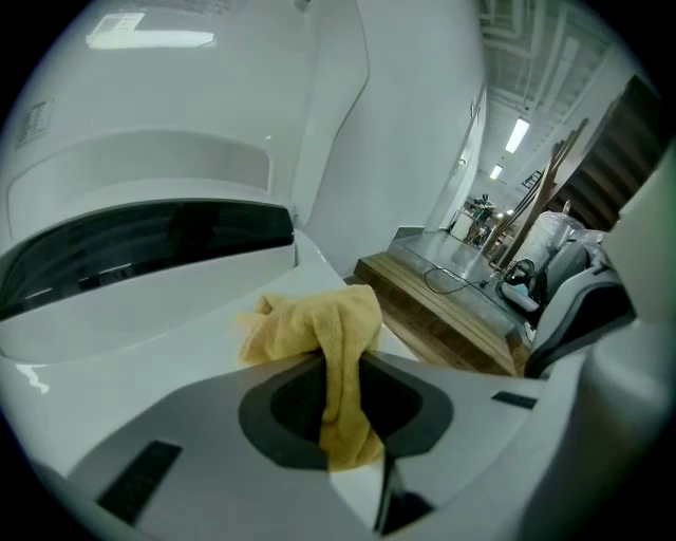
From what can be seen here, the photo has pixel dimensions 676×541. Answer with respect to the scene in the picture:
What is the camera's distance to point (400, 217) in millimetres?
938

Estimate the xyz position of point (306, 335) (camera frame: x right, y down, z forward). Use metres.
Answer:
(-0.019, 0.040, 0.093)

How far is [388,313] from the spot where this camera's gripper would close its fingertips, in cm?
66.7

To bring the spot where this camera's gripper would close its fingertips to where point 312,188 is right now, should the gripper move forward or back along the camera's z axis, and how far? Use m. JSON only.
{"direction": "forward", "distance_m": 0.060}

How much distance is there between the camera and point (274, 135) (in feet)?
0.47

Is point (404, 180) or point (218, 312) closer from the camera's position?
point (218, 312)

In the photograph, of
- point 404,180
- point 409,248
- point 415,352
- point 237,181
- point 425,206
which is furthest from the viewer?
point 425,206

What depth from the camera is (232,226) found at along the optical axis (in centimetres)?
10.0

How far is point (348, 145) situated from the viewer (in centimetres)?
37.9

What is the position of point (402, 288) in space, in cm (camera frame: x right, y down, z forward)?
(31.0, 8.6, 73.6)

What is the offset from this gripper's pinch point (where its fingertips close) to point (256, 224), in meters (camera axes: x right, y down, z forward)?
(-0.073, -0.090, 0.005)

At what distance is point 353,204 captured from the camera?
1.822 feet

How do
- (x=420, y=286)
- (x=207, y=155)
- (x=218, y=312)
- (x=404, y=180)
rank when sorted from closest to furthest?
(x=218, y=312), (x=207, y=155), (x=404, y=180), (x=420, y=286)

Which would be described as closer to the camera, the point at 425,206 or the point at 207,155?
the point at 207,155

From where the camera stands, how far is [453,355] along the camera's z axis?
0.59 meters

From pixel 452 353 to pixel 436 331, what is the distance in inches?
5.29

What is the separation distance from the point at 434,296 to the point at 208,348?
902 mm

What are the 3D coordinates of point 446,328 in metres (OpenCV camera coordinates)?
(0.487, 0.258, 0.620)

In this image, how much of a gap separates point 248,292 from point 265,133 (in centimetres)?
17.1

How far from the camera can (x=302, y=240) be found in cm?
16.5

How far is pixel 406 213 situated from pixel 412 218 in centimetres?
18.9

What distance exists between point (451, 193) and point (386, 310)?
81.96 inches

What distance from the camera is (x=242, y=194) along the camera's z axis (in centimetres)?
12.6

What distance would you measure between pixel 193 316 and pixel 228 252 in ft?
0.16

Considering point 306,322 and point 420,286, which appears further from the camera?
point 420,286

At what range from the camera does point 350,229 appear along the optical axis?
0.64 meters

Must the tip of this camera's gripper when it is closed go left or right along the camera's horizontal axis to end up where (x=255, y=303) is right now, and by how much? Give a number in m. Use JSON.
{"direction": "left", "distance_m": 0.069}
